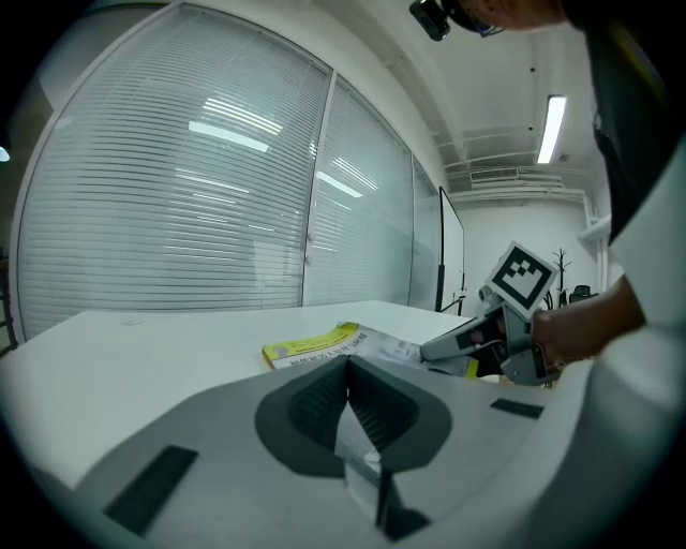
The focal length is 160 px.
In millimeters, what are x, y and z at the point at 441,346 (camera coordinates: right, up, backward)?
(129, -96, -183)

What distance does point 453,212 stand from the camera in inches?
50.59

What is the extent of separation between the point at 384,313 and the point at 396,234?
75.9 centimetres

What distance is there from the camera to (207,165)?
0.362m

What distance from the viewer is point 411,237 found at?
1.370 meters

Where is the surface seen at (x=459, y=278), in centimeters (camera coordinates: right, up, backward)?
(125.7, -4.9, -152.3)

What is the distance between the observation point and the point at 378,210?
997 mm

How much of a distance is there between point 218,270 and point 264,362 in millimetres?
361

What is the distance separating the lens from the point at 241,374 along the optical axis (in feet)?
0.594

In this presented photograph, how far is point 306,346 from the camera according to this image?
0.831 ft

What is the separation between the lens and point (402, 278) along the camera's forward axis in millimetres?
1277

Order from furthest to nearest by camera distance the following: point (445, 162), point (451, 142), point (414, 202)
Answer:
1. point (445, 162)
2. point (451, 142)
3. point (414, 202)

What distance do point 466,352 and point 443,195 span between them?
119.4 centimetres

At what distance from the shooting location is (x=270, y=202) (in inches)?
20.80

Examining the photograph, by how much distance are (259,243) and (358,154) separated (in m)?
0.790

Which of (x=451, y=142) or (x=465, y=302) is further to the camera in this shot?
(x=465, y=302)

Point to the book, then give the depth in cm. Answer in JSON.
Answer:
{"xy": [321, 344], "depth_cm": 26.2}

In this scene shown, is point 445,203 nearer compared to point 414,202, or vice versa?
point 445,203
